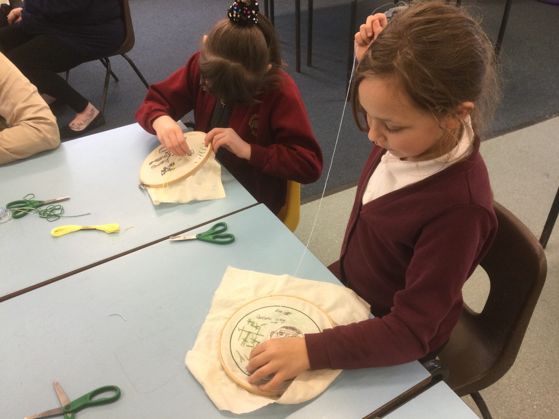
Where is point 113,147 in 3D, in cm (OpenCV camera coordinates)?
(-47, -17, 113)

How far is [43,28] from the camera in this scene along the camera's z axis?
2.10 m

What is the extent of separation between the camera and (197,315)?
70 cm

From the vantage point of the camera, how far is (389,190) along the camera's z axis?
0.75 metres

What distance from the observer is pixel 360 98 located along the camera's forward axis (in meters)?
0.65

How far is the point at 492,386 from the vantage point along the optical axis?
47.9 inches

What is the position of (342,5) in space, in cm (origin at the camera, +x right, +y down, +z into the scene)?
(62, -201, 396)

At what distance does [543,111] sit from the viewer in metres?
2.50

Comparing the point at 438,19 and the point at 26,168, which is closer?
the point at 438,19

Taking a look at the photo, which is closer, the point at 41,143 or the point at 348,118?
the point at 41,143

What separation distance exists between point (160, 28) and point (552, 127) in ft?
10.4

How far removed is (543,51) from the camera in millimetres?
3111

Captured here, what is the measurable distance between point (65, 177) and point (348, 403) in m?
0.88

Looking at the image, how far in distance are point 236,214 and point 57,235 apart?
39 cm

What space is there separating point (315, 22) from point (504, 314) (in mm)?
3481

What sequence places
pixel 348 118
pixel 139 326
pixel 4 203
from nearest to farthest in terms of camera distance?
pixel 139 326
pixel 4 203
pixel 348 118

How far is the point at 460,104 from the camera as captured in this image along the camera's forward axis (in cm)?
58

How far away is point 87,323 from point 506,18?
10.2ft

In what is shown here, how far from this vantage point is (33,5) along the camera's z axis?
2.03m

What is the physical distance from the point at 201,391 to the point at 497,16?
162 inches

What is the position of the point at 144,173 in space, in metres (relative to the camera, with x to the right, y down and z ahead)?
(-0.34, -0.09, 1.01)

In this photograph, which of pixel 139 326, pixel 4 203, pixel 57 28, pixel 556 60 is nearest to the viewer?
pixel 139 326

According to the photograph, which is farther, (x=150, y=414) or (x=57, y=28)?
(x=57, y=28)
